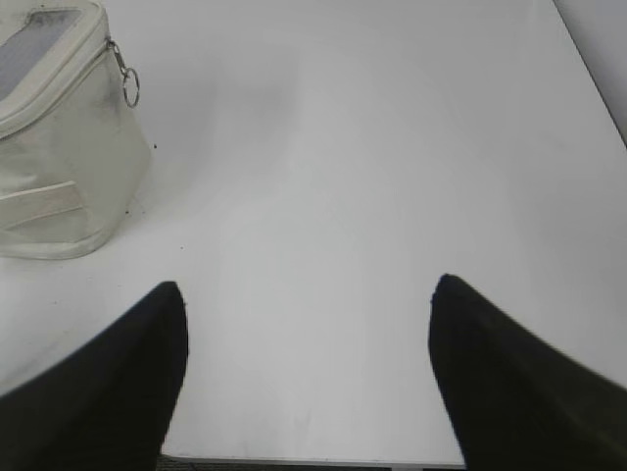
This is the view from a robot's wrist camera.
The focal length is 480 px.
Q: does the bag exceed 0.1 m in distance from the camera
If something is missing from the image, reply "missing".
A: yes
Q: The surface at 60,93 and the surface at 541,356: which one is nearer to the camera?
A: surface at 541,356
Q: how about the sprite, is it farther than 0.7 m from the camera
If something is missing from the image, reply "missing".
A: missing
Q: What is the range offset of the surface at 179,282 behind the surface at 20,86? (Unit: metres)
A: 0.086
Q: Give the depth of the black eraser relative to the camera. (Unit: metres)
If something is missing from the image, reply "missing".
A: missing
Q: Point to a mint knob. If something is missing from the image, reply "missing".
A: missing
